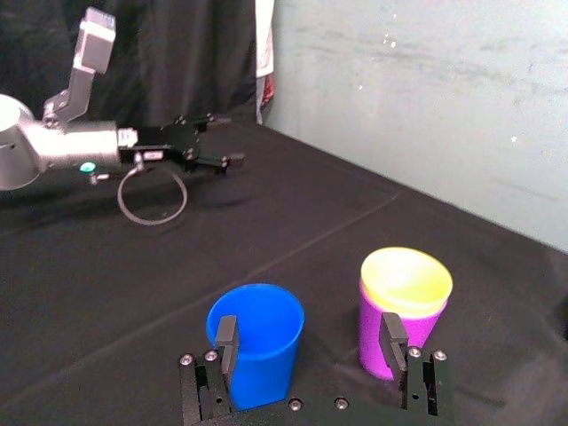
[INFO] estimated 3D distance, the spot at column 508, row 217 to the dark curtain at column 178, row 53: 843 mm
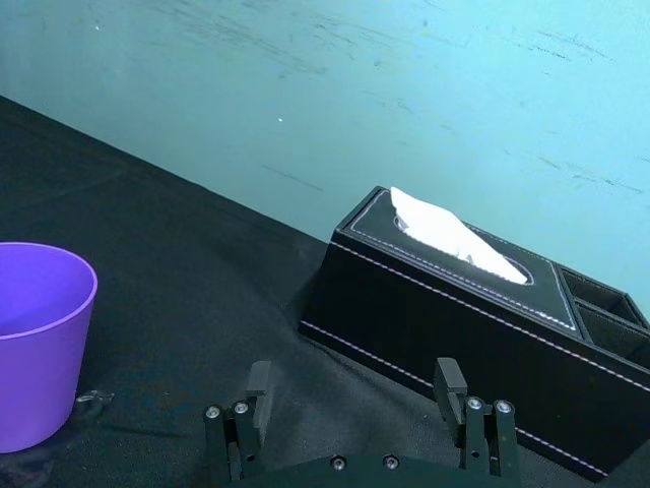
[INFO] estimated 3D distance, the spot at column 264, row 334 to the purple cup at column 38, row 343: 165 mm
